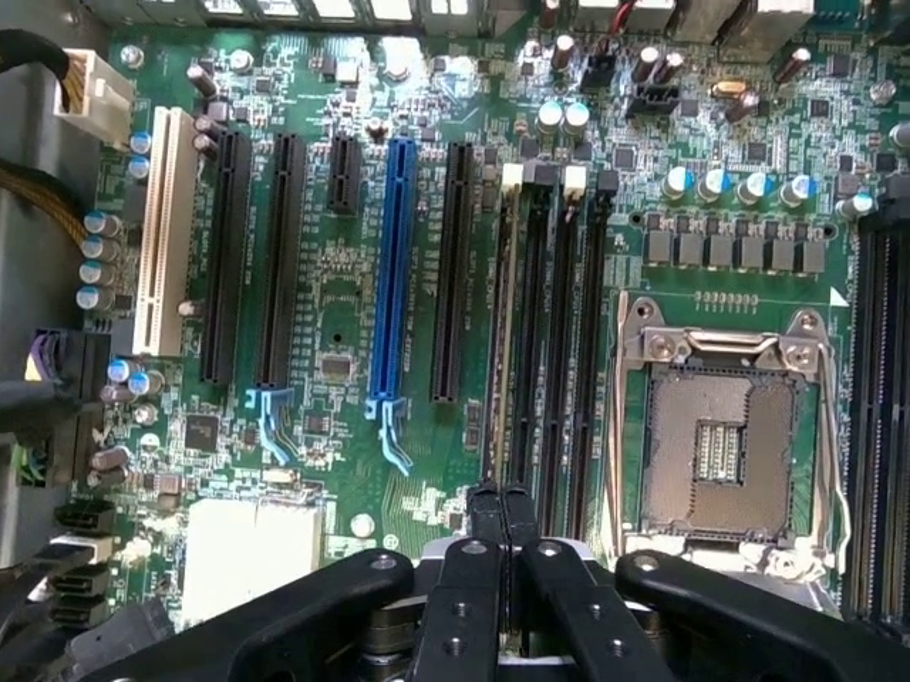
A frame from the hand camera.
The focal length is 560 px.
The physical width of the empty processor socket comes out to 1.9 inches.
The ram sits 7.7 inches from the camera.
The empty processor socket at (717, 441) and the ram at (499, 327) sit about 3.3 inches from each other.
